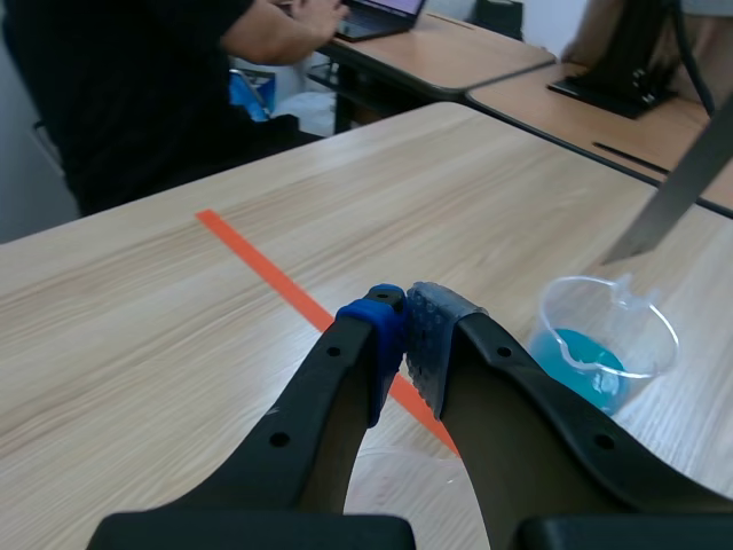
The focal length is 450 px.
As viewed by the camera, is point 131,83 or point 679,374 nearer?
point 679,374

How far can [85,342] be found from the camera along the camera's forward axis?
14.00 inches

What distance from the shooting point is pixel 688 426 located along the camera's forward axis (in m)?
0.353

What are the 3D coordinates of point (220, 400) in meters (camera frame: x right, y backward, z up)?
(-0.110, -0.330, -0.086)

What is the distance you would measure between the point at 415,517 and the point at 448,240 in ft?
0.990

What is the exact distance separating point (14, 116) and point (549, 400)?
1055 mm

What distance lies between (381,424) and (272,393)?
3.36 inches

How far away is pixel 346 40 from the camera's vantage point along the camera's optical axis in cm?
104.2

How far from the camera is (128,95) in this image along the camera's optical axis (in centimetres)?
69.3

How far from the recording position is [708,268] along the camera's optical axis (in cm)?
51.3

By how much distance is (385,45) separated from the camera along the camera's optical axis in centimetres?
104.4

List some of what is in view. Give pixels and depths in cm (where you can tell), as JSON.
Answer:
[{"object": "blue beaker", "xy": [597, 343]}, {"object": "laptop", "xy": [380, 17], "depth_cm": 116.8}]

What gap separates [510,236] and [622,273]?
0.126 metres

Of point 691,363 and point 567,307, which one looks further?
point 691,363

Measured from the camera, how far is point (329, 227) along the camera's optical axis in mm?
499

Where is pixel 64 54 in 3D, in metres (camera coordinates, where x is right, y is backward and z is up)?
(-0.447, -0.651, 0.335)

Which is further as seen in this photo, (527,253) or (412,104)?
(412,104)

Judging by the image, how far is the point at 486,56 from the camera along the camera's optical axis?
105.9 cm
